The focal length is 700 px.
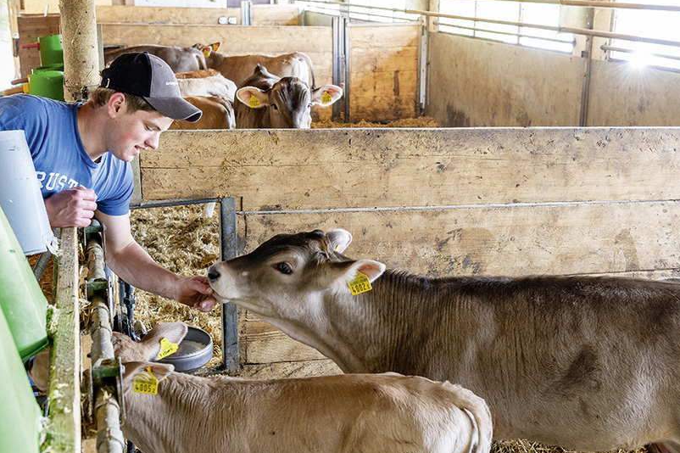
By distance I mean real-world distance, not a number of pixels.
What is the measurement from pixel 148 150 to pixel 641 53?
5413mm

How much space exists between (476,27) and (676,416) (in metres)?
9.07

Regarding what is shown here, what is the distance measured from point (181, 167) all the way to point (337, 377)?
1.58 m

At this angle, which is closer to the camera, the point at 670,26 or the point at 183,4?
the point at 670,26

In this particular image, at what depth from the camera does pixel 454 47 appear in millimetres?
11742

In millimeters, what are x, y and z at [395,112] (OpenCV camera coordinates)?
(1040, -2142, 13112)

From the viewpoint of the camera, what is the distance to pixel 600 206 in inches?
165

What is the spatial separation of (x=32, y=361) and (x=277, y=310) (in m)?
1.27

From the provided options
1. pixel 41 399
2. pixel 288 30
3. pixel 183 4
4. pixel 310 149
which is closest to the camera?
pixel 41 399

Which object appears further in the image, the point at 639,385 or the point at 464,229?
the point at 464,229

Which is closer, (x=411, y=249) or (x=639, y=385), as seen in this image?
(x=639, y=385)

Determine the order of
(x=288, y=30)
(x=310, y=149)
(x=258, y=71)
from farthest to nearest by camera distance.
(x=288, y=30), (x=258, y=71), (x=310, y=149)

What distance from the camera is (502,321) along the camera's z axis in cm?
326

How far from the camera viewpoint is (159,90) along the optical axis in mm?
2676

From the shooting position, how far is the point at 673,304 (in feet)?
10.2

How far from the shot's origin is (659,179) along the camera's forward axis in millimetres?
4227

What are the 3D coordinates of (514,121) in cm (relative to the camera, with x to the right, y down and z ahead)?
(252, -152, 1019)

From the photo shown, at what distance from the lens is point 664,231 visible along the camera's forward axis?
14.2ft

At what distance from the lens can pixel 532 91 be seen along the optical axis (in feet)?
31.4

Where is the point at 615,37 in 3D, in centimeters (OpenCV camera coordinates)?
(263, -181, 676)

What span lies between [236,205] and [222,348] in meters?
0.89

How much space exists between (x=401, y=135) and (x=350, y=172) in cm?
35

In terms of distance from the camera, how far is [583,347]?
3142mm
